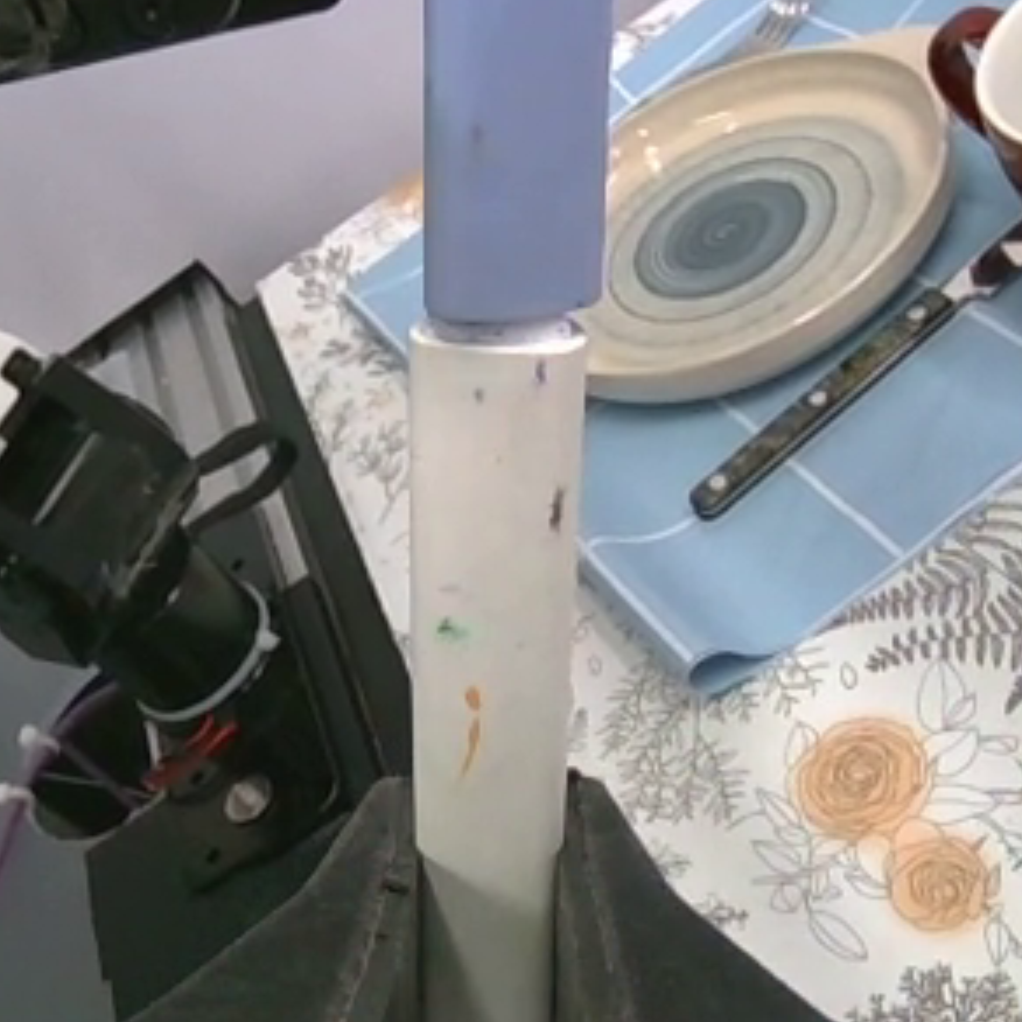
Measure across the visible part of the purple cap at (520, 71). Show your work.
Physical size ≈ 1.2 cm
Edge pixels: (426, 67), (608, 75)
Apparent size = √((608 − 426)² + (75 − 67)²) = 182 px
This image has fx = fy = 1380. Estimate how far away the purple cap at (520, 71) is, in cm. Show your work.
Depth = focal length × physical size ÷ apparent size = 1380 × 1.2 ÷ 182 = 9.1 cm
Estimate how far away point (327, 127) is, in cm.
74.4
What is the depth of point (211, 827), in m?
0.509
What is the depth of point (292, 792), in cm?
50.0
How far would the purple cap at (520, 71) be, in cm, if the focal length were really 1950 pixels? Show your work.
Depth = focal length × physical size ÷ apparent size = 1950 × 1.2 ÷ 182 = 12.9 cm
